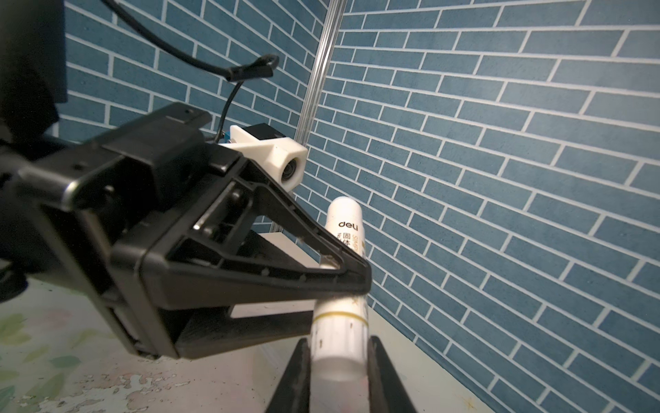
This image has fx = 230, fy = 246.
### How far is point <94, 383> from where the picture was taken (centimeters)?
Looks like 26.7 centimeters.

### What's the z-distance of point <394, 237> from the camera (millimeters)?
I'd say 592 millimeters.

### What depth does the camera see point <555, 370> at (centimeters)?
Maybe 40.1 centimeters.

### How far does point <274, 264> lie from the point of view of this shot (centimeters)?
Roughly 8.7 centimeters.

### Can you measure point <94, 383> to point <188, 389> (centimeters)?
The distance is about 9.9 centimeters.

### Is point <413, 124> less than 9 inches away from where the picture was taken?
Nope.

